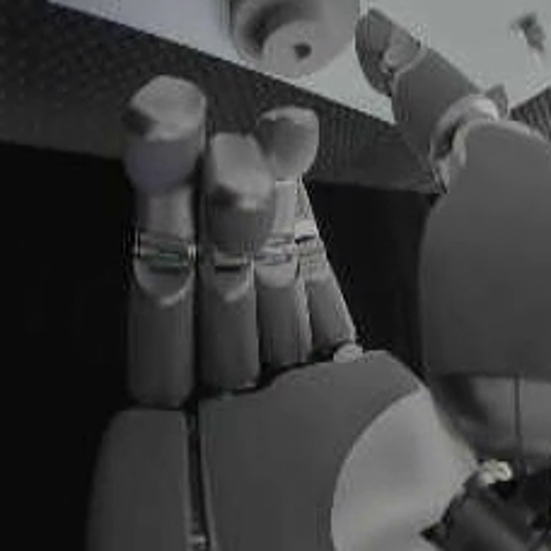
Input: Estimate, in the real 3D scene, the distance from the surface at (235, 114) to the small grey toothed plastic gear near (293, 8).
Output: 107 millimetres.
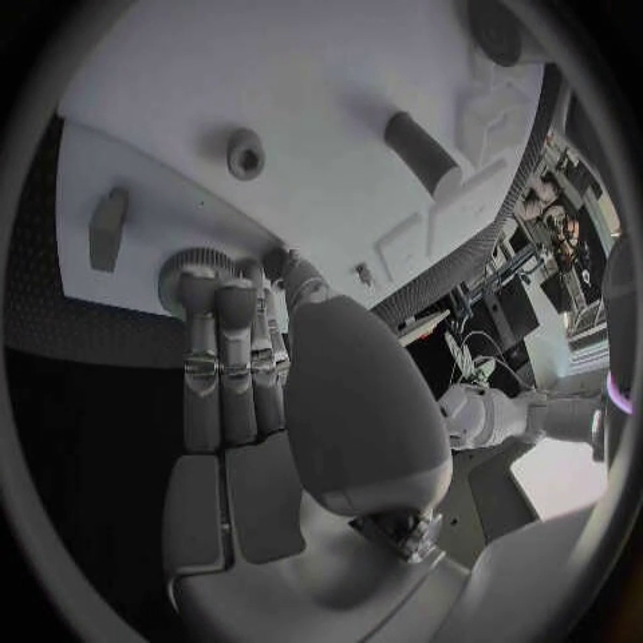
Input: Estimate, in the real 3D scene, the distance from the short peg near (247, 153) to the dark cylinder near (422, 150).
Output: 67 millimetres.
